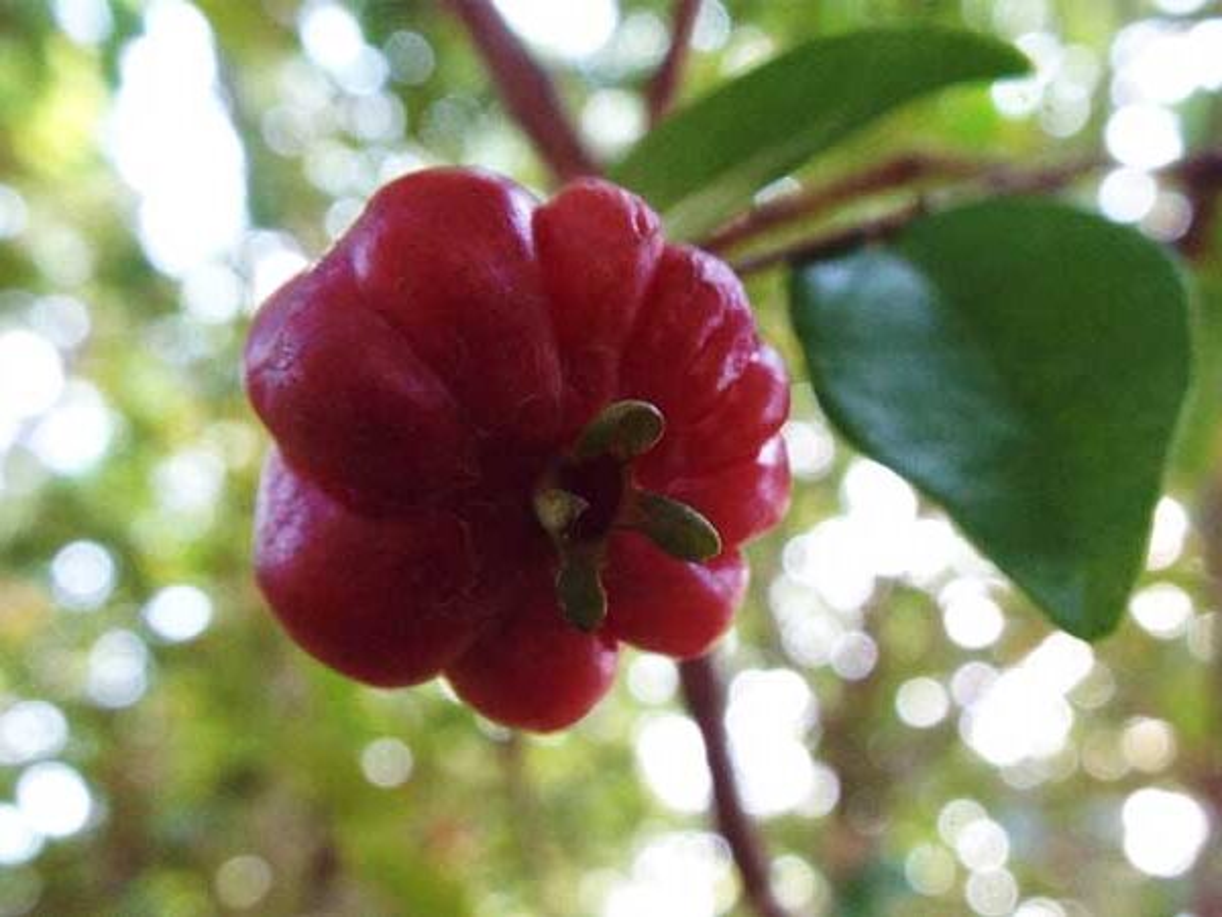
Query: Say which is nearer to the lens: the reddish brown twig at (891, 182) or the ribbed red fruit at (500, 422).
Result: ribbed red fruit
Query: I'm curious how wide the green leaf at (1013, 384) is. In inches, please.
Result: 0.8
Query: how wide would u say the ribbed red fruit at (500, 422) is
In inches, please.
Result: 1.0
